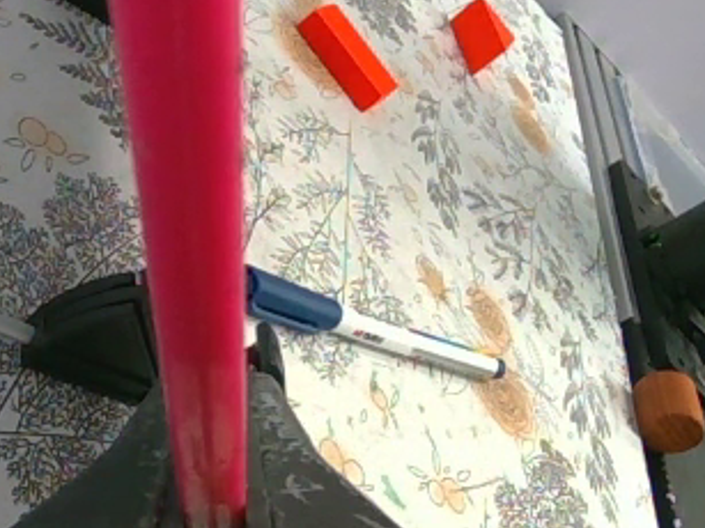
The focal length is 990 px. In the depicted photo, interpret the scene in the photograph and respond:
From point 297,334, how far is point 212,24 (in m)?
0.270

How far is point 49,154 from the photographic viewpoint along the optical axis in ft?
0.911

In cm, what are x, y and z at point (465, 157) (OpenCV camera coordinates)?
(5.6, -5.5, 51.9)

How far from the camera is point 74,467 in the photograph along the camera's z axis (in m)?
0.227

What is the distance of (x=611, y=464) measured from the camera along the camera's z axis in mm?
454

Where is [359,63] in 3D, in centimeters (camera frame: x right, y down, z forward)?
(0.1, -9.1, 45.2)

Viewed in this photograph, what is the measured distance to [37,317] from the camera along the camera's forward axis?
0.233 m

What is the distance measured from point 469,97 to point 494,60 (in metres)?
0.094

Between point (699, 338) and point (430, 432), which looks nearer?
point (430, 432)

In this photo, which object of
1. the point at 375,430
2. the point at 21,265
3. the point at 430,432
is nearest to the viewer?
the point at 21,265

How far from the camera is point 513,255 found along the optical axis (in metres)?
0.498

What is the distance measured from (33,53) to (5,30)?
11 mm

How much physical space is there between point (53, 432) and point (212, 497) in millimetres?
150

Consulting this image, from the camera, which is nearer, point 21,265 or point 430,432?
point 21,265

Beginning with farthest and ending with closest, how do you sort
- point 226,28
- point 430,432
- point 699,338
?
point 699,338
point 430,432
point 226,28

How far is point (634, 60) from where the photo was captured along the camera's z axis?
898 mm

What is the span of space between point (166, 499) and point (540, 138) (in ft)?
1.849

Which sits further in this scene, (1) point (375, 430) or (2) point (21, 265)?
(1) point (375, 430)

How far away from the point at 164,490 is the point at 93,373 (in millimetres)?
148

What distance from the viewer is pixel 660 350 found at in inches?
21.85

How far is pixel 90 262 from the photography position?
0.268m

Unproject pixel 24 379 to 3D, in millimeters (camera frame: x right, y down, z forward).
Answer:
(-79, 28, 230)

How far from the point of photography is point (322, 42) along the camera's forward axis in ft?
1.476
